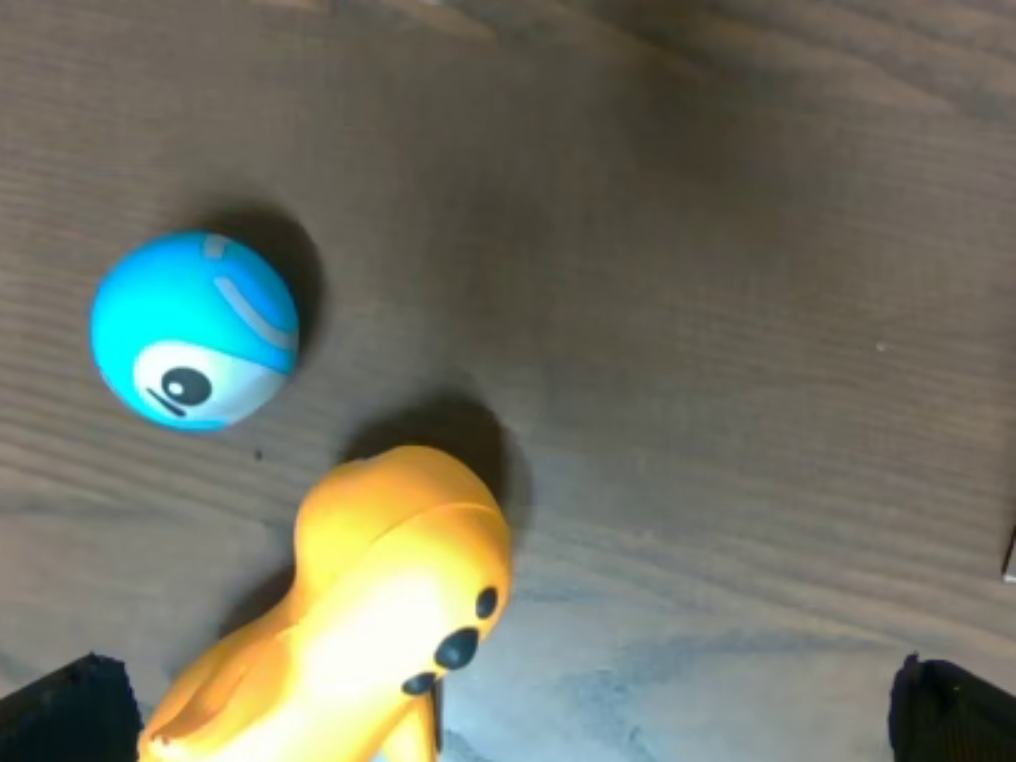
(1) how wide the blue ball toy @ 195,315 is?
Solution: approx. 5.6 cm
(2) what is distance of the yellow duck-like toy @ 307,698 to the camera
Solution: approx. 21.0 cm
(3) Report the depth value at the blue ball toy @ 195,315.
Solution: approx. 22.0 cm
